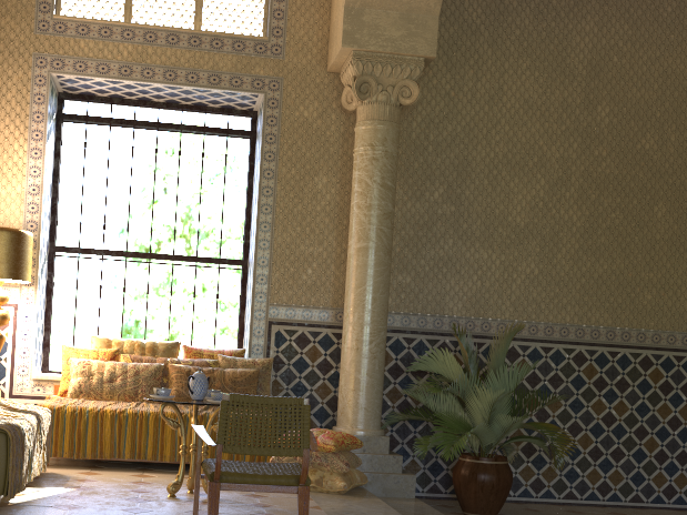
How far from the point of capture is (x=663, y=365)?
14.2m

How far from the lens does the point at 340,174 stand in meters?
13.6

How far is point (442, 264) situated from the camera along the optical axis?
13722 millimetres

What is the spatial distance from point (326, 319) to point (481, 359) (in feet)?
7.35

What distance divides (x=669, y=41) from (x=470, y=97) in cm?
304

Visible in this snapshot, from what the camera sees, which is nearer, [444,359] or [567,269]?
[444,359]

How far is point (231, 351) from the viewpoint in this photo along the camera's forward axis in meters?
13.0

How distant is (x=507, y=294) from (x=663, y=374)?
2562mm

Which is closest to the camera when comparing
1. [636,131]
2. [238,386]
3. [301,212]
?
[238,386]

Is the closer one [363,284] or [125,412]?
[125,412]

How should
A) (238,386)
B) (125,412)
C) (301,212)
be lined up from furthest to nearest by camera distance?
1. (301,212)
2. (238,386)
3. (125,412)

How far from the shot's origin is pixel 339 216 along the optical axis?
13.5m

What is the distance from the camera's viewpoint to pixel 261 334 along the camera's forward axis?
13.2m

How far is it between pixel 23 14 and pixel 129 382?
5003 millimetres

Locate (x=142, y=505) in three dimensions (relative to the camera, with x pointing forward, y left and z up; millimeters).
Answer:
(8945, 1882, -2316)

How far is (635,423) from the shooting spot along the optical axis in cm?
1402

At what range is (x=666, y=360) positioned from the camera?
558 inches

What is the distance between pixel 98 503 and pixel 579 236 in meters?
8.07

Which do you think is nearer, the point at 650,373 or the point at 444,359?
the point at 444,359

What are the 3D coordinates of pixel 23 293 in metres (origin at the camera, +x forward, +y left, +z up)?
(12.68, 4.17, -0.46)

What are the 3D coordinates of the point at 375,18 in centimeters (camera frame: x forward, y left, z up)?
(1269, -39, 294)

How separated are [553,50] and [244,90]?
4360 mm

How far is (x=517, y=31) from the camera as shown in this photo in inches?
559
